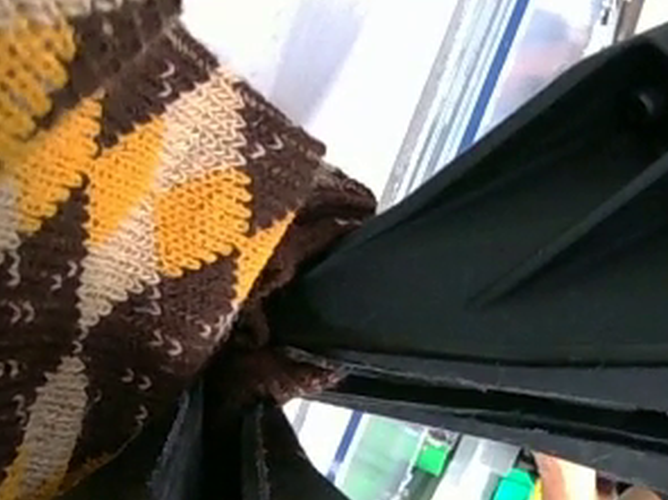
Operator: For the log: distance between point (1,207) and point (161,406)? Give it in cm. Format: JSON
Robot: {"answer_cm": 5.5}
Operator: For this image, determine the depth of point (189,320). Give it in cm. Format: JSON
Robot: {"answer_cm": 11.6}
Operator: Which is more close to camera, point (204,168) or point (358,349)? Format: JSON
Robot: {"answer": "point (204,168)"}
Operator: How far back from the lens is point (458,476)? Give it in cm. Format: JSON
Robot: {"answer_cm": 100.7}
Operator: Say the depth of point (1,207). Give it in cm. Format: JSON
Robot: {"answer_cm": 7.4}
